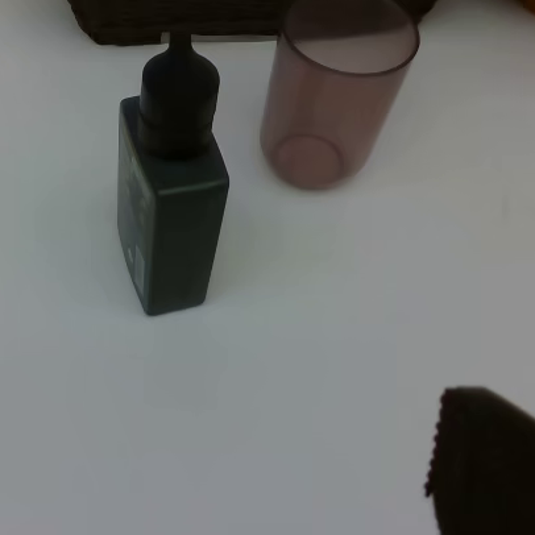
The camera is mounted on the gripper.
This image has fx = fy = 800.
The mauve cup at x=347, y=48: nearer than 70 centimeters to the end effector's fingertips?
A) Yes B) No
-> A
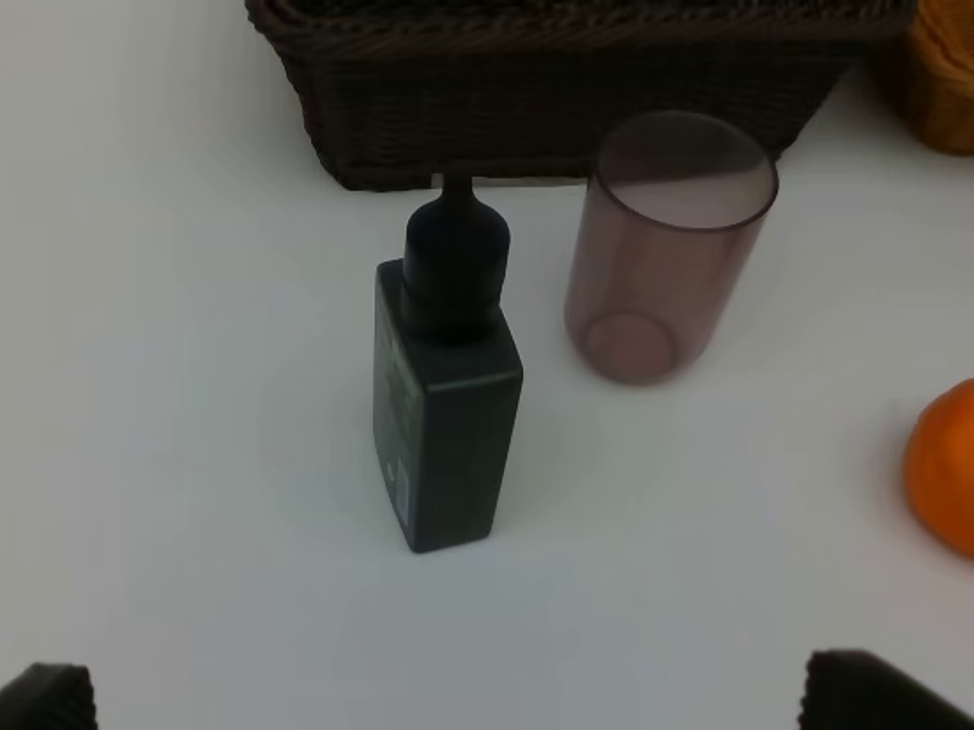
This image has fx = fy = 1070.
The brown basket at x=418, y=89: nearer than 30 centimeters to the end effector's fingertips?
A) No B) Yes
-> A
